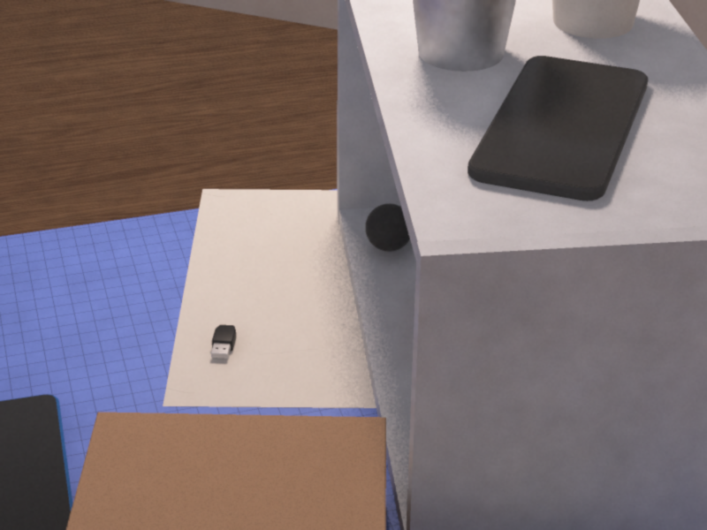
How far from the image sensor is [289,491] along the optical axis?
0.80 m

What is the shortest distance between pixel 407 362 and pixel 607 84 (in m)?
0.25

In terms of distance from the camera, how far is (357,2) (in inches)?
38.86

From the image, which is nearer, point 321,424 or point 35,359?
point 321,424

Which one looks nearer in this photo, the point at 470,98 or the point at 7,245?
the point at 470,98

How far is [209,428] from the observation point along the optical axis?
848mm

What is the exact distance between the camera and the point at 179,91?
10.755 feet

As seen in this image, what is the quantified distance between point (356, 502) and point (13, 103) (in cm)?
259.4

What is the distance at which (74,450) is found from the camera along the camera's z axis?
928 mm

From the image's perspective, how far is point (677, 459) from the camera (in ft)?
2.67

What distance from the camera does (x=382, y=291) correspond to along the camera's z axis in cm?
106.1

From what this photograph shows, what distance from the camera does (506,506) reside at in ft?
2.69

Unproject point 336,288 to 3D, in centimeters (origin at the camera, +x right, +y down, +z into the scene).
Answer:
(-1.3, 1.8, 108.8)

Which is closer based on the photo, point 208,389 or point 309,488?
point 309,488

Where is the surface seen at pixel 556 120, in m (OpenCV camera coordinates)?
(0.118, -0.084, 0.823)

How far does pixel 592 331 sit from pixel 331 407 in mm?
264

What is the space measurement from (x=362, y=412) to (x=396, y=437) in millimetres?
50
